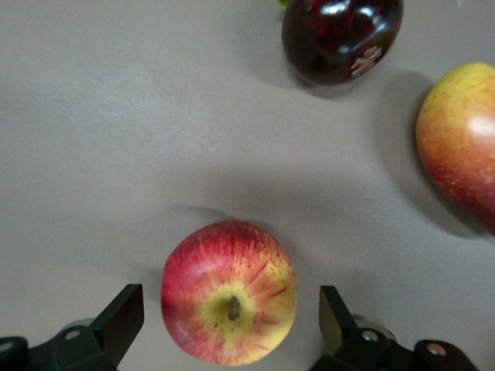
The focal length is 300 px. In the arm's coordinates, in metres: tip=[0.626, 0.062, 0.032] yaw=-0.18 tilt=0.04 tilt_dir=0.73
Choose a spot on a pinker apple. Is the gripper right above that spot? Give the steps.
Pinker apple: pixel (229, 289)
Where the gripper would land: (231, 302)
Gap right in the image ≈ 0.001 m
Gap up in the image ≈ 0.016 m
Image right, in the arm's axes = (cos(yaw), sin(yaw)) = (cos(-0.18), sin(-0.18)) = (0.984, -0.179)
Image up, in the arm's axes = (-sin(yaw), cos(yaw)) = (0.179, 0.984)
Move = gap right * image right + gap up * image up = 0.001 * (0.984, -0.179) + 0.016 * (0.179, 0.984) = (0.004, 0.016) m
New position = tip + move = (0.626, 0.062) + (0.004, 0.016) = (0.630, 0.078) m
Distance to move = sqrt(0.004^2 + 0.016^2) = 0.016 m
Lined up (within 0.02 m)? 0.016 < 0.02, so yes
